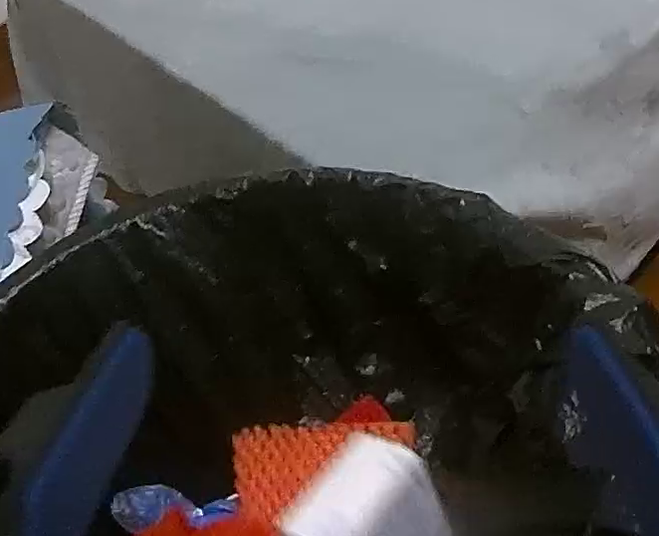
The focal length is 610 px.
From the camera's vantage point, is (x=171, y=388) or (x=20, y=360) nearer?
(x=20, y=360)

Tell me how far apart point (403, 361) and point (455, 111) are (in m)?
0.219

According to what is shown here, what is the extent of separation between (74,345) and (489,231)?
0.229 m

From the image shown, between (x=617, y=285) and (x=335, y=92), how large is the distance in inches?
14.18

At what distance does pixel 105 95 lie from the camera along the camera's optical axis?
1.018 meters

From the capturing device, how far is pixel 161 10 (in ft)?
2.533

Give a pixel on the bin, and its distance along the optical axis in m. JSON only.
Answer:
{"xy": [282, 236], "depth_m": 0.335}

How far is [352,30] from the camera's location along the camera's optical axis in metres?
0.569

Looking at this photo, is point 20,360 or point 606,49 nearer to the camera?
point 20,360

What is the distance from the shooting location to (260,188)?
327 millimetres

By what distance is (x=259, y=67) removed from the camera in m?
0.593

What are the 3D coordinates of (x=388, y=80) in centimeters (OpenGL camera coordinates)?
(5.0, 16.0, -50.5)

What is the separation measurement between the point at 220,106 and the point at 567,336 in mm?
465

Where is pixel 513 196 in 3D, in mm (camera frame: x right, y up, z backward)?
(143, 53, -459)

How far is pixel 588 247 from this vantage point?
1.899ft

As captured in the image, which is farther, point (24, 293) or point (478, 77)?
point (478, 77)

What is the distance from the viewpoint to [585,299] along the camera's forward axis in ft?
0.719

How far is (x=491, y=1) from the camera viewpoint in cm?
57.3
